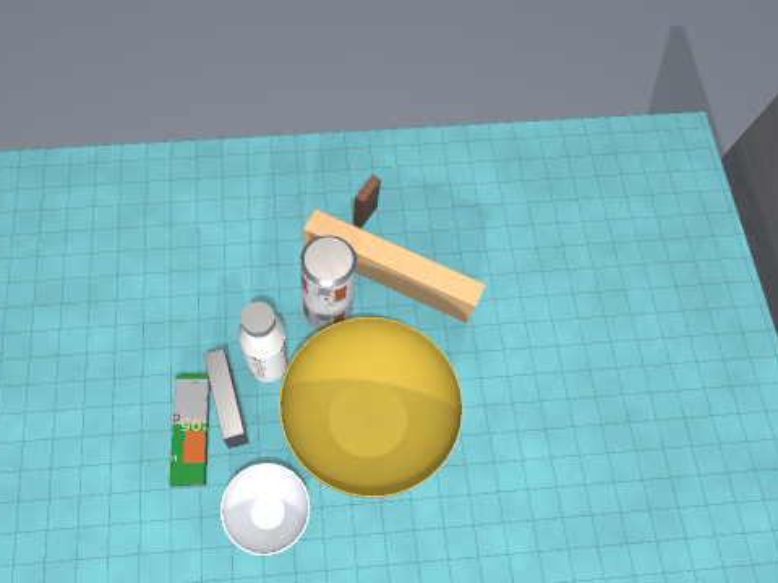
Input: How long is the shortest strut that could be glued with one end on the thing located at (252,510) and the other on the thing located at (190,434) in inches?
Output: 1.1
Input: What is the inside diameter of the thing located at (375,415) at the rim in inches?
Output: 6.8
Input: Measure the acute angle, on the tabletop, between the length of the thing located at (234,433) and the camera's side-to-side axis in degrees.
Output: 72
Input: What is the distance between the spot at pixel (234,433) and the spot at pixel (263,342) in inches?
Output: 3.9
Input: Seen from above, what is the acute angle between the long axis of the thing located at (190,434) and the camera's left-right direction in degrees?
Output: 87
